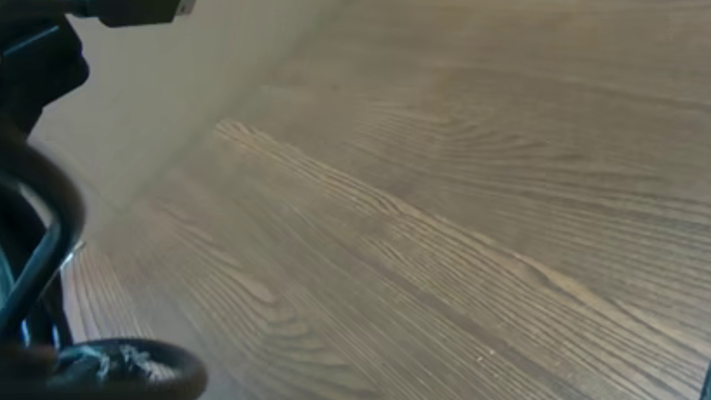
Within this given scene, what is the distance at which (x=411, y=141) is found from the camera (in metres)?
0.675

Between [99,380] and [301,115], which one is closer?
[99,380]

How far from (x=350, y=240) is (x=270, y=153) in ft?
0.900

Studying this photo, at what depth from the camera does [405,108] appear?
2.384 feet

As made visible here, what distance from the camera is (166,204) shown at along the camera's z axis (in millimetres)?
897

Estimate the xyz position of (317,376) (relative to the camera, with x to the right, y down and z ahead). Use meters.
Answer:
(-0.032, 0.155, 0.515)

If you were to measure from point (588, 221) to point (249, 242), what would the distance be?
409mm

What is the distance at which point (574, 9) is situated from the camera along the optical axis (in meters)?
0.680

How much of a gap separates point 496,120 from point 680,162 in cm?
21.2

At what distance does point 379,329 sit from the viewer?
510mm

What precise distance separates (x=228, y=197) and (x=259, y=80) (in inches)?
12.08

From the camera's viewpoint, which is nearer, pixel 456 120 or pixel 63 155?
pixel 456 120

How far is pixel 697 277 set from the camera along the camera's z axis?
0.380 m

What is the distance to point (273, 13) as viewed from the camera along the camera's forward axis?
1023 mm

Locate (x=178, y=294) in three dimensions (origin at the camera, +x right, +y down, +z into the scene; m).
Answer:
(-0.209, 0.113, 0.717)

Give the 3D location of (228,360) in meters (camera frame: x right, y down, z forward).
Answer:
(-0.123, 0.160, 0.591)

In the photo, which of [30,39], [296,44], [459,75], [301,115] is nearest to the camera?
[30,39]

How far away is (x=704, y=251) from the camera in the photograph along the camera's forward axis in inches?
15.34

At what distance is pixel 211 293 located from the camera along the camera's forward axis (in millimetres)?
683

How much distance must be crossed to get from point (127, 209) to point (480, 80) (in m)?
0.606

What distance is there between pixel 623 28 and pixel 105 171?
2.609ft

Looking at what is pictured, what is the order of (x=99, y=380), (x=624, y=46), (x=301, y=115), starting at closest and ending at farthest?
(x=99, y=380) < (x=624, y=46) < (x=301, y=115)

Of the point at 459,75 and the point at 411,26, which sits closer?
the point at 459,75
